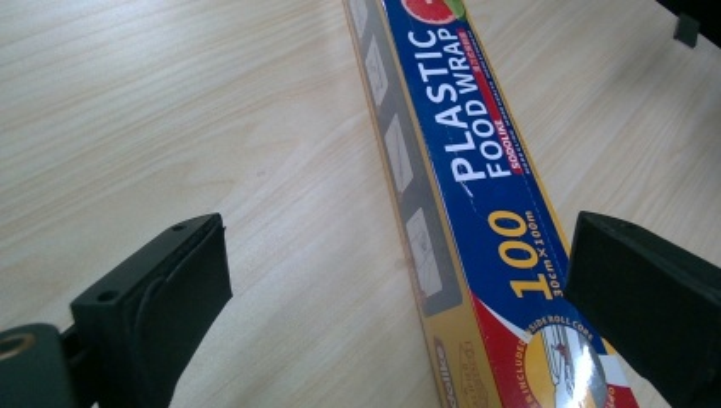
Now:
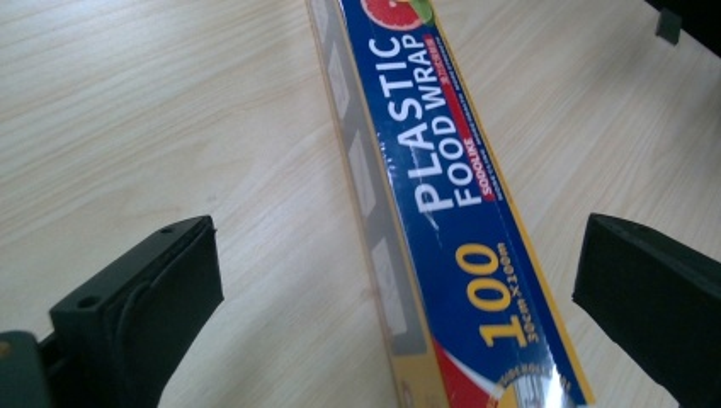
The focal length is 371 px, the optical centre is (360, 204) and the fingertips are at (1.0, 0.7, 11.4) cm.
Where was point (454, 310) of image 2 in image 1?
[488, 265]
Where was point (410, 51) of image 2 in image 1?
[445, 43]
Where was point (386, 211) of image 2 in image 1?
[425, 181]
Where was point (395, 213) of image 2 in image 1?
[433, 181]
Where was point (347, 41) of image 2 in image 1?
[388, 33]
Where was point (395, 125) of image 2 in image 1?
[432, 106]
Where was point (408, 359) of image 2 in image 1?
[442, 315]
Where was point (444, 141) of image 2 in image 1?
[477, 122]
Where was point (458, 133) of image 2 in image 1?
[489, 115]
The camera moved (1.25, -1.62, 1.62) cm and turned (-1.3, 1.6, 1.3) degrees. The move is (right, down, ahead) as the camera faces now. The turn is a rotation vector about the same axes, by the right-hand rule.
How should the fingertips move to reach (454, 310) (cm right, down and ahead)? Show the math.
Match in image 1: (488, 265)
Lens distortion: small
Without the rotation = (488, 265) rotated by (1.3, -1.6, -1.3) degrees = (477, 253)
Parallax in y = 253 − 310 = -57 px
Pixels from centre = 253 − 204 = 49 px
Depth = (focal length × move down − pixels from centre × move ahead) ÷ parallax = (371 × (-1.62) − 49 × 1.62) ÷ (-57) = (-601.02 − 79.38) ÷ (-57) = -680.4 ÷ (-57) = 11.9 cm
Right of the camera = (x − centre x) × depth ÷ focal length = (454 − 360) × 11.9 ÷ 371 = 3.0 cm
Down from the camera = (y − centre y) × depth ÷ focal length = (310 − 204) × 11.9 ÷ 371 = 3.4 cm
Offset = (right, down, depth) − fingertips = (3.0, 3.4, 11.9) − (1.0, 0.7, 11.4) = (2.0, 2.7, 0.5) cm
Is that point where the fingertips would close? no
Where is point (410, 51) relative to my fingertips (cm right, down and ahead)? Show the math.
Match in image 1: (445, 43)
Lens distortion: small
Without the rotation = (445, 43) rotated by (1.3, -1.6, -1.3) degrees = (431, 32)
Parallax in x = 431 − 410 = 21 px
Pixels from centre = 431 − 360 = 71 px
Depth = (focal length × move right − pixels from centre × move ahead) ÷ parallax = (371 × 1.25 − 71 × 1.62) ÷ 21 = (463.75 − 115.02) ÷ 21 = 348.73 ÷ 21 = 16.6 cm
Right of the camera = (x − centre x) × depth ÷ focal length = (410 − 360) × 16.6 ÷ 371 = 2.2 cm
Down from the camera = (y − centre y) × depth ÷ focal length = (51 − 204) × 16.6 ÷ 371 = -6.8 cm
Offset = (right, down, depth) − fingertips = (2.2, -6.8, 16.6) − (1.0, 0.7, 11.4) = (1.2, -7.5, 5.2) cm
Is that point where the fingertips would close? no
